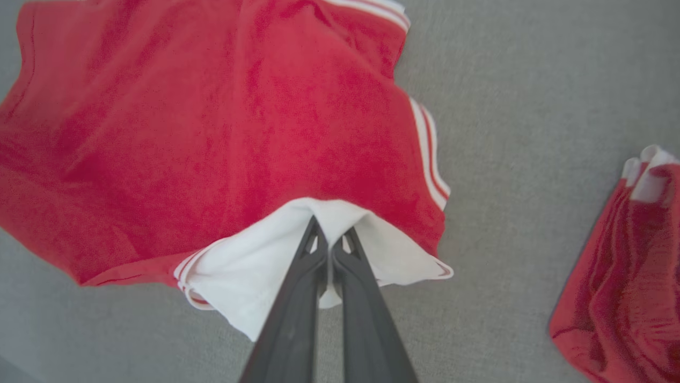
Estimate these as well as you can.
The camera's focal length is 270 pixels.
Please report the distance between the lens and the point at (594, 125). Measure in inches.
around 8.2 in
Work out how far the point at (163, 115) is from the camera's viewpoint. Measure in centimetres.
around 23.2 cm
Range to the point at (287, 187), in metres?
around 0.214 m
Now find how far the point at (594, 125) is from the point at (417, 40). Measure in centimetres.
around 16.6 cm
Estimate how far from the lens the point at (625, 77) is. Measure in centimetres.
around 21.7 cm
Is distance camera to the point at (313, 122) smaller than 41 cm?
yes
